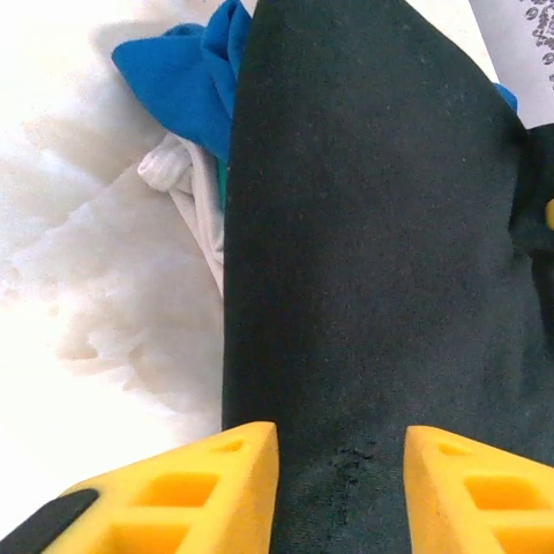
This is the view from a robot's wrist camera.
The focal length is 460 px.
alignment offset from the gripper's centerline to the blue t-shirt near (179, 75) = Left: 7.2 centimeters; up: 6.6 centimeters
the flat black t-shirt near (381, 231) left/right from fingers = Right: 1.5 centimeters
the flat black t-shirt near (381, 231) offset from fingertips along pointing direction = 10.3 centimeters
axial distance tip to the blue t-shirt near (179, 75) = 14.9 centimeters
